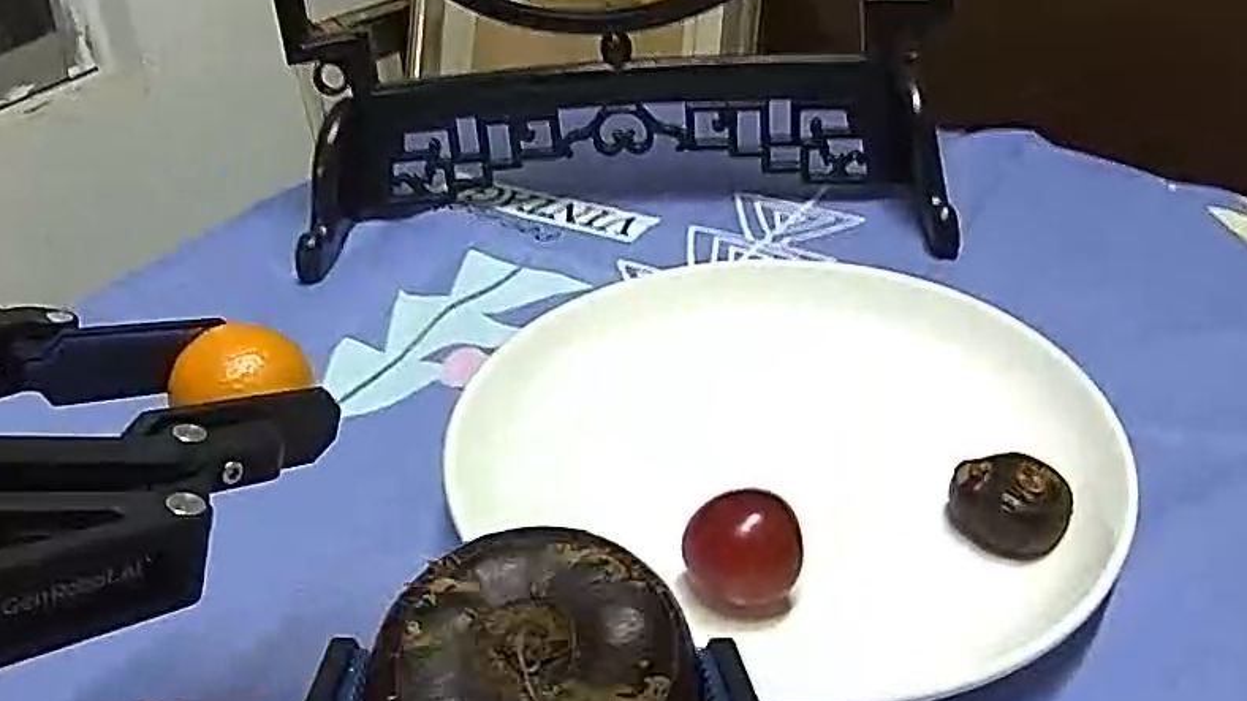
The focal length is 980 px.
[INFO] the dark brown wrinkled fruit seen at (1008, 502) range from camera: 30.6 centimeters
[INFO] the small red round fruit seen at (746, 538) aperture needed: 3.8 centimeters
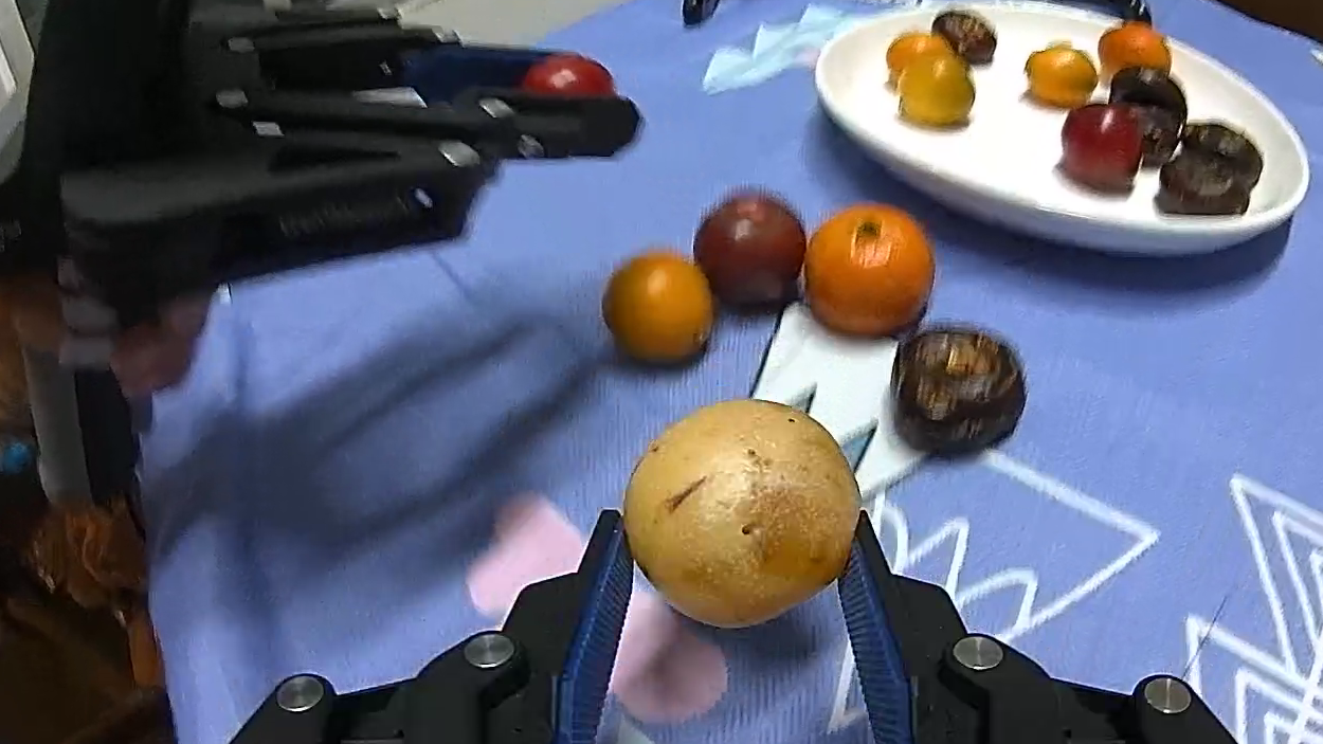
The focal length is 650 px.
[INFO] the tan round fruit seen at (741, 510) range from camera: 9.8 centimeters
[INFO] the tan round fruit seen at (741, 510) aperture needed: 3.9 centimeters
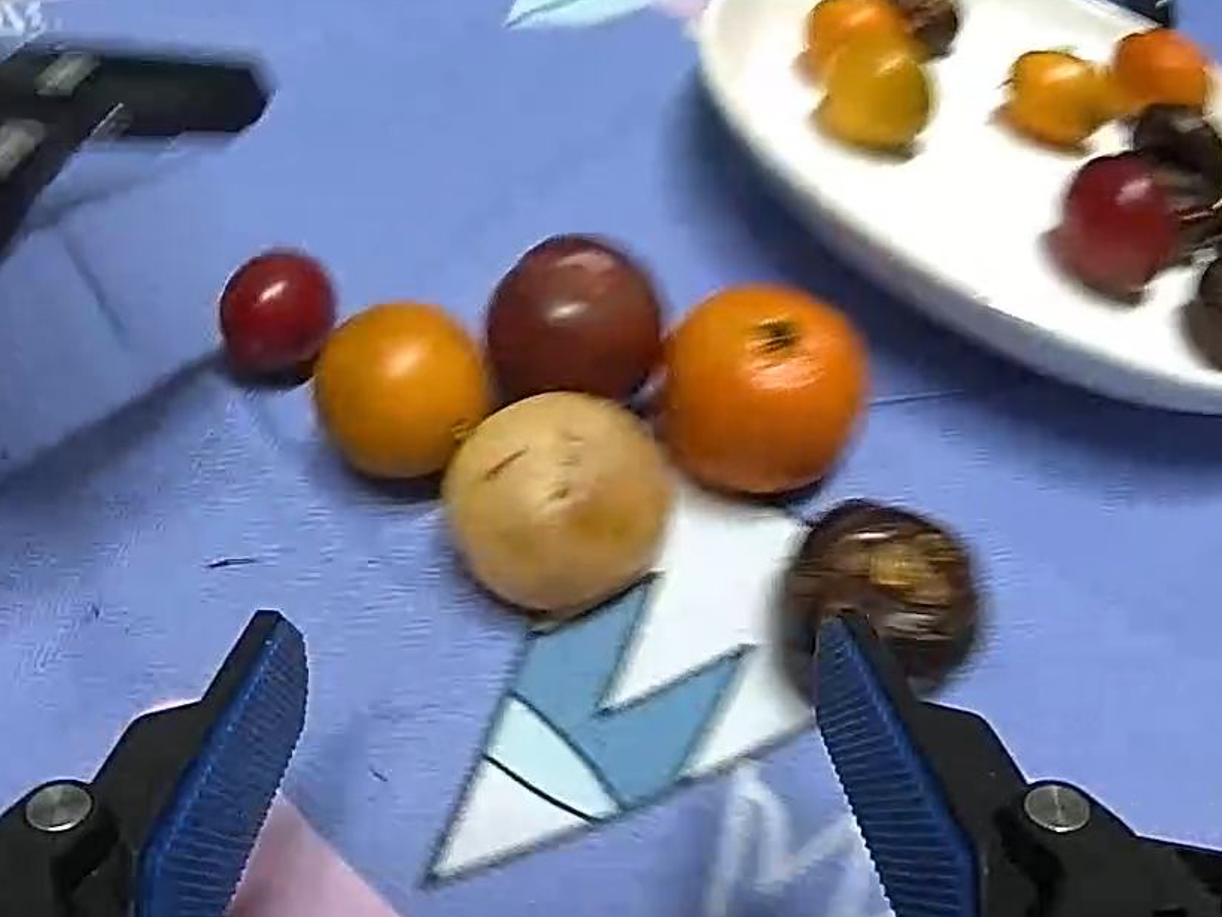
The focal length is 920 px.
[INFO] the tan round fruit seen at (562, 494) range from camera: 15.8 centimeters
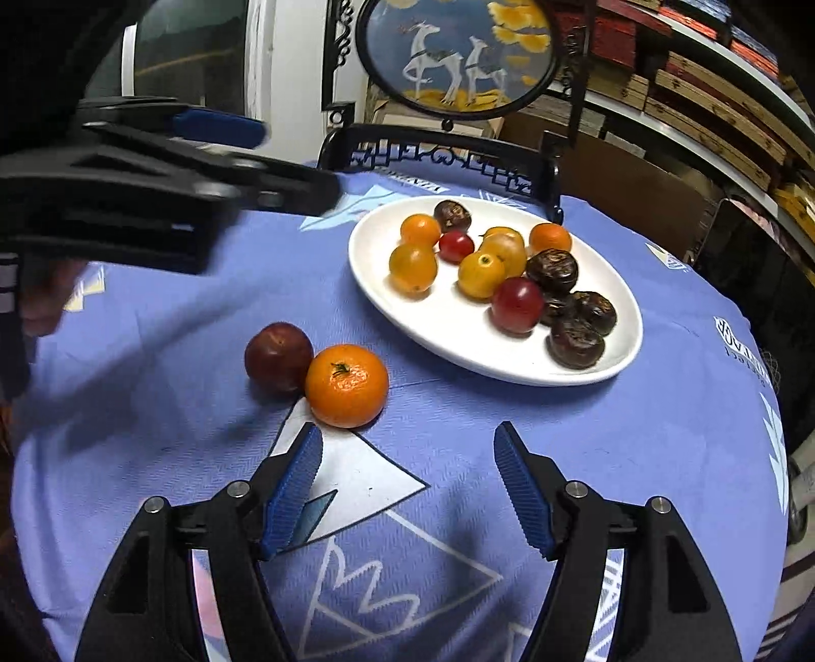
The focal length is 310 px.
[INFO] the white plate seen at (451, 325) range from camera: 21.7 centimeters
